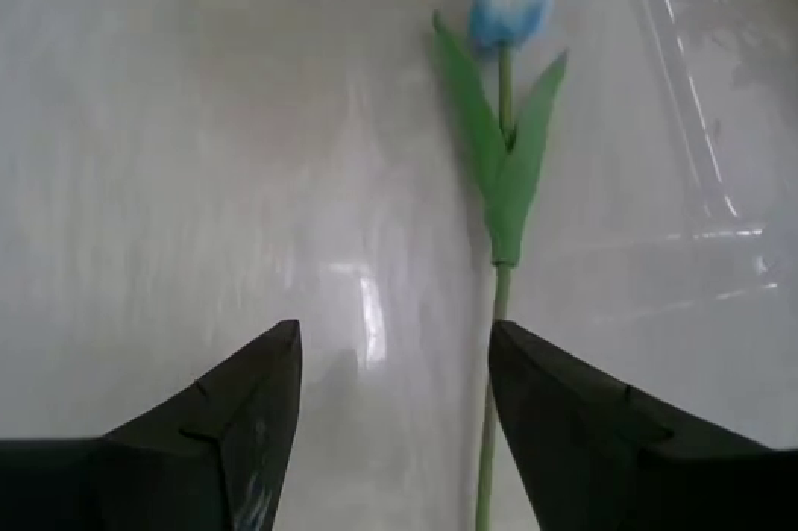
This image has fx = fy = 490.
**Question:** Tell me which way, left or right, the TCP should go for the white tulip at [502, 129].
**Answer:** right

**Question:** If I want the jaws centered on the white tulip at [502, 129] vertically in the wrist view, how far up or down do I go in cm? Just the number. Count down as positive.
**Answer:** -3.5

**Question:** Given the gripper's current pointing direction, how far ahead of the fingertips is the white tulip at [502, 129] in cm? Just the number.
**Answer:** 11.0

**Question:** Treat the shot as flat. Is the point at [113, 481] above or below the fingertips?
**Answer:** below

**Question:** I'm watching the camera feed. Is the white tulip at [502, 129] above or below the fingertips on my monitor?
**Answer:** above

